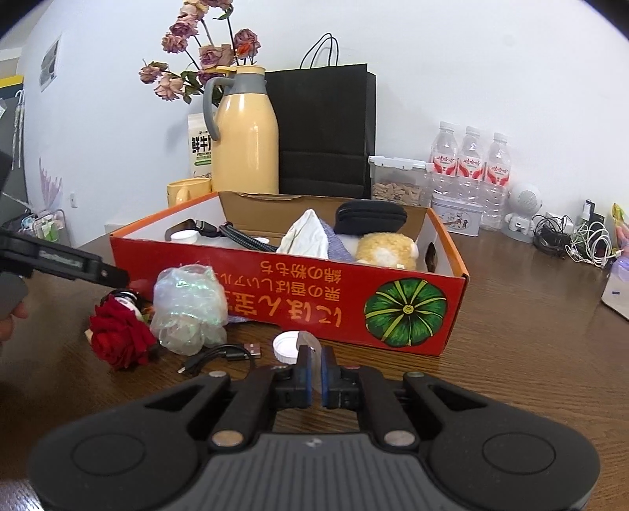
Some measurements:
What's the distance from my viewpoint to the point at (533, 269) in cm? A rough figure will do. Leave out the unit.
39
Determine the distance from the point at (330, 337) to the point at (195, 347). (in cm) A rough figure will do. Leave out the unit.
10
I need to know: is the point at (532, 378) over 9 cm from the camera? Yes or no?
yes
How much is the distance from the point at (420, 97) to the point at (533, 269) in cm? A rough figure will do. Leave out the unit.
44
